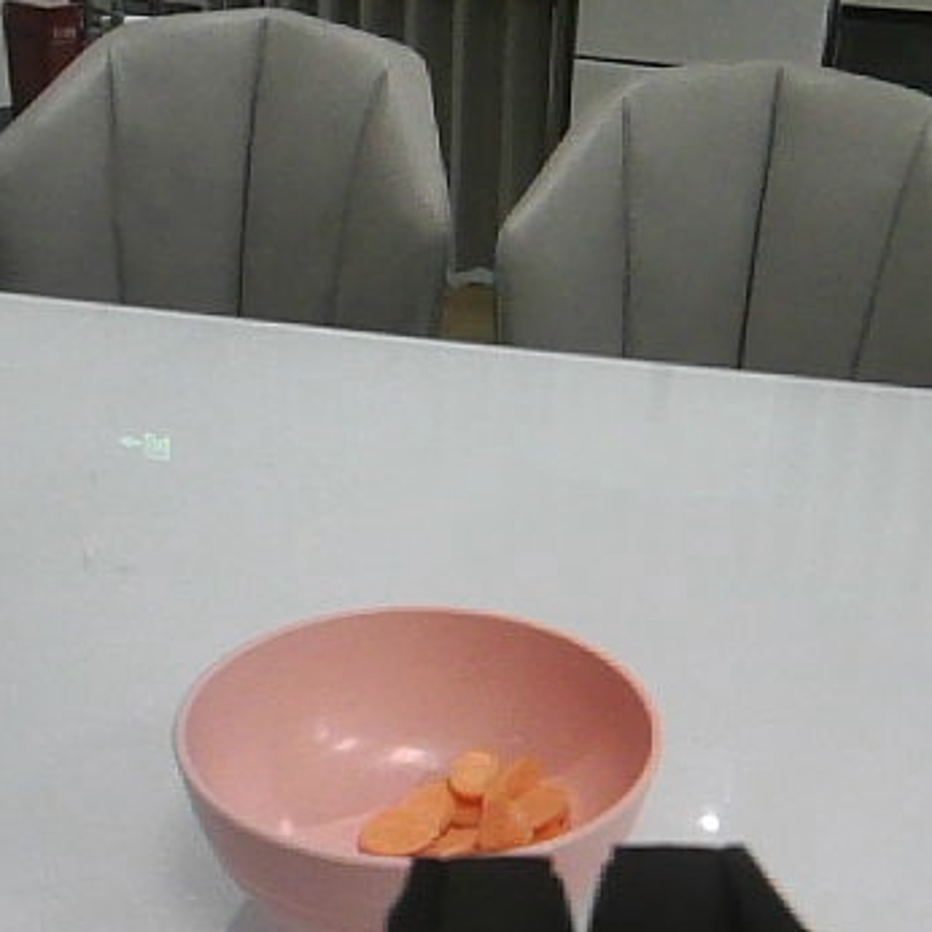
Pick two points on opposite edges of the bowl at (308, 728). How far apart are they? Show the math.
Physical span ≈ 13.5 cm
Opposite edges: (199, 817), (656, 711)
Apparent span = √((656 - 199)² + (817 - 711)²) = 469 px
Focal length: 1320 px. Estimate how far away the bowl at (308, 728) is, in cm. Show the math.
Distance = focal length × physical span / apparent span = 1320 × 13.5 / 469 = 38.0 cm
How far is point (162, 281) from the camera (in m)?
1.365
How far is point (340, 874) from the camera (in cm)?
31.7
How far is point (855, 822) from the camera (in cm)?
43.7
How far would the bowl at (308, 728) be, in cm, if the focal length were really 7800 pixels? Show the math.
Distance = focal length × physical span / apparent span = 7800 × 13.5 / 469 = 224.5 cm
